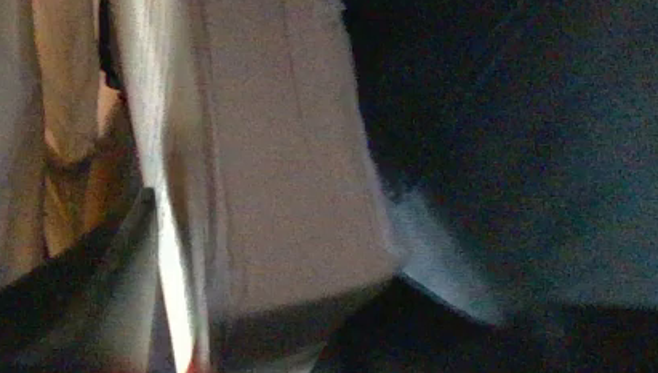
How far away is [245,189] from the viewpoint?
0.259ft

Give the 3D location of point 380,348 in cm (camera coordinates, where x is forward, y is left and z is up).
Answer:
(7.9, -0.5, -1.7)

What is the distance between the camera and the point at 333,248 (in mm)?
83

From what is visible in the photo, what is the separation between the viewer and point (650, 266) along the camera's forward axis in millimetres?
101

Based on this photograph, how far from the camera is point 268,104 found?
0.267 ft

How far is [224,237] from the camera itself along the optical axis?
0.077 m

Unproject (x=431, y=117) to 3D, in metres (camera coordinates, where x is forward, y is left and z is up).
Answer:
(0.118, -0.017, 0.012)

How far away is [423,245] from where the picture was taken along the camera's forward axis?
0.131 m

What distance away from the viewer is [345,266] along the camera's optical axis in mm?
83

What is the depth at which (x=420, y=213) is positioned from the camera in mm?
129

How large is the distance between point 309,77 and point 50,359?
4.4 centimetres

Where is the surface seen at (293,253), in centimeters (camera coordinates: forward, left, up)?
(8.1, 0.4, -0.8)

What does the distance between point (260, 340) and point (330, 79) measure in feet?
0.109

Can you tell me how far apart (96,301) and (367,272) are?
4.0 centimetres

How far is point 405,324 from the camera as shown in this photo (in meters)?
0.083
